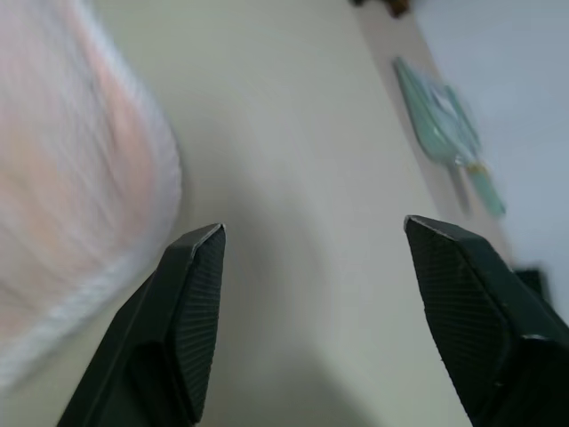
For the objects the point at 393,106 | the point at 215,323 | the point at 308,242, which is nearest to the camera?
the point at 215,323

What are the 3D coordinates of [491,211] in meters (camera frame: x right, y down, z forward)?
(0.304, -0.003, 0.502)

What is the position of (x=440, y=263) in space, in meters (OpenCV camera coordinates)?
(0.037, 0.012, 0.081)

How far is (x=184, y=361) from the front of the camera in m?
0.06

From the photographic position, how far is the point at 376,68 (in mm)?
370

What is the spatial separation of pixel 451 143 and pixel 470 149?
33 millimetres

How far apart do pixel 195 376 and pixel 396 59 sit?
1.417ft

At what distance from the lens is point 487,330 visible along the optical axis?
62mm

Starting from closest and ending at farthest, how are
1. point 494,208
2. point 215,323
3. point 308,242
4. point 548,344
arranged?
point 548,344 < point 215,323 < point 308,242 < point 494,208

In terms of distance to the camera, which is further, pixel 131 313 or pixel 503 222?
pixel 503 222

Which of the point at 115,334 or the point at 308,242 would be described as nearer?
the point at 115,334

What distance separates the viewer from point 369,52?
370mm

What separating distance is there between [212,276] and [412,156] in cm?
32.7

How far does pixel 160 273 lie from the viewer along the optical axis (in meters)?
0.07

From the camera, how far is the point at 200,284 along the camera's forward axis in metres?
0.07

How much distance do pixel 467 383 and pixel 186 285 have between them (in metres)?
0.06

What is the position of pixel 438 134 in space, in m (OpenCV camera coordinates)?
(0.177, -0.088, 0.391)

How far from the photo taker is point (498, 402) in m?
0.06

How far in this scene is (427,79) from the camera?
0.42 m

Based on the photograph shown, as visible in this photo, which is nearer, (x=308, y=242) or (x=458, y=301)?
(x=458, y=301)

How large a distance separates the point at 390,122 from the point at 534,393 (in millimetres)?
325

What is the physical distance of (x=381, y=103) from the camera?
0.35 metres
